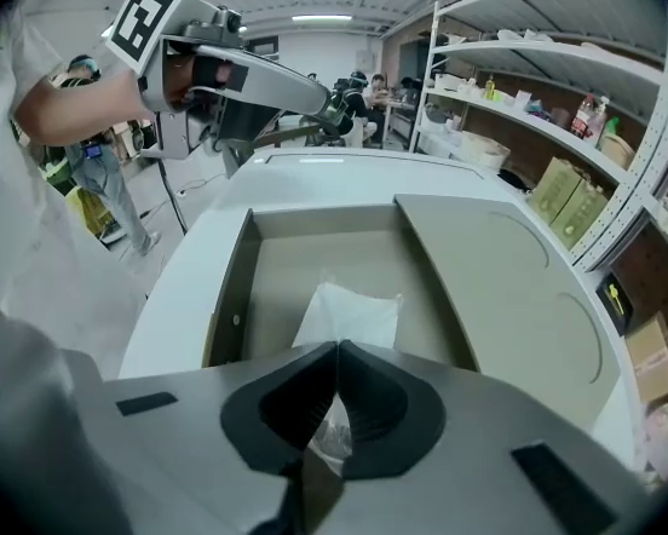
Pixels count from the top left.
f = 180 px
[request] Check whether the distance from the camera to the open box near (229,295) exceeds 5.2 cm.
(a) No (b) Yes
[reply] b
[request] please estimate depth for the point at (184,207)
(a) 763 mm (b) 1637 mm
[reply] b
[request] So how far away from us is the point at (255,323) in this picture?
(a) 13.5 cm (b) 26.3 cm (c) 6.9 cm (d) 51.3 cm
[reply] a
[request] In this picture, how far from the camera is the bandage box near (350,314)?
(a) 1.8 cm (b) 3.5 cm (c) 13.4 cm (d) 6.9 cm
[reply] c
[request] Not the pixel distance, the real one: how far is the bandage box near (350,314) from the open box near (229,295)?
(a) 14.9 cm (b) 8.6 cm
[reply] b
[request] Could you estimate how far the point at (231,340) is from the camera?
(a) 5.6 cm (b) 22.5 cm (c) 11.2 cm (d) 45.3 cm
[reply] c
